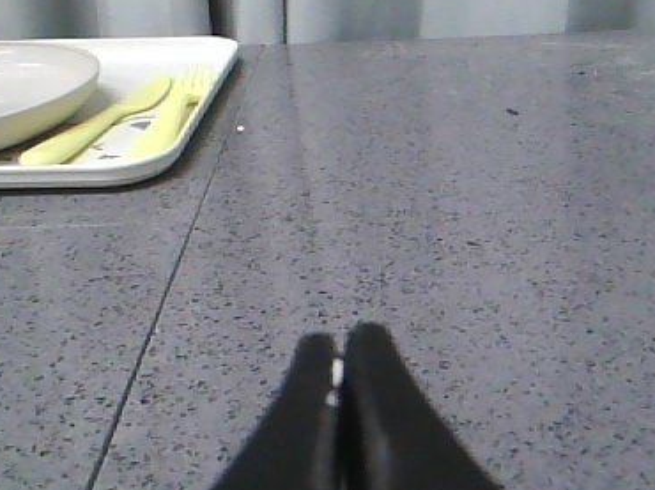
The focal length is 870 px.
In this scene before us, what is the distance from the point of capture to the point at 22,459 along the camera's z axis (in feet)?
0.86

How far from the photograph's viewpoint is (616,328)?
30.8 cm

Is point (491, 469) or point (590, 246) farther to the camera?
point (590, 246)

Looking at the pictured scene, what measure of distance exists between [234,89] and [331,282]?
0.28 m

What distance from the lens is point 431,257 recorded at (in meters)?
0.36

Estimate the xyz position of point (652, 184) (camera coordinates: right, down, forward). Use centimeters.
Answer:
(15.5, -2.9, 41.4)

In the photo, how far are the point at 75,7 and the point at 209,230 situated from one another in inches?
16.55

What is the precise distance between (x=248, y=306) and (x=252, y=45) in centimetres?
41.5

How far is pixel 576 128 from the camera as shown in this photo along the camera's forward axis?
48.8cm

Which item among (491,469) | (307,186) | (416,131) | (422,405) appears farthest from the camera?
(416,131)

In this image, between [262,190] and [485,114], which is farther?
[485,114]

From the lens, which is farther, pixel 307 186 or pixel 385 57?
pixel 385 57

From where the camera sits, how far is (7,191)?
44.3 cm

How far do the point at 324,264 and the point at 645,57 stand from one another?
372 mm

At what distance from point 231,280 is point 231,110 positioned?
0.22 meters

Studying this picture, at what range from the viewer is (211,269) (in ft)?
1.17

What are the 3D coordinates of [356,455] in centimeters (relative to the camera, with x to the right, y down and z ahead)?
(0.3, 2.1, 8.9)

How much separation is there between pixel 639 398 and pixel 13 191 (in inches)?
12.36

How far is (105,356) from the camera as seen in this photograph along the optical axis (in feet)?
1.00

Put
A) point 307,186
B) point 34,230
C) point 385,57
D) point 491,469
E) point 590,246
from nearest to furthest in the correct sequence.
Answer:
1. point 491,469
2. point 590,246
3. point 34,230
4. point 307,186
5. point 385,57

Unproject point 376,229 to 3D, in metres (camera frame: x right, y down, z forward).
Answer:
(0.021, -0.007, 0.385)

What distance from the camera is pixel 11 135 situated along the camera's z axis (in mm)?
464

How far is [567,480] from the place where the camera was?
0.24 metres
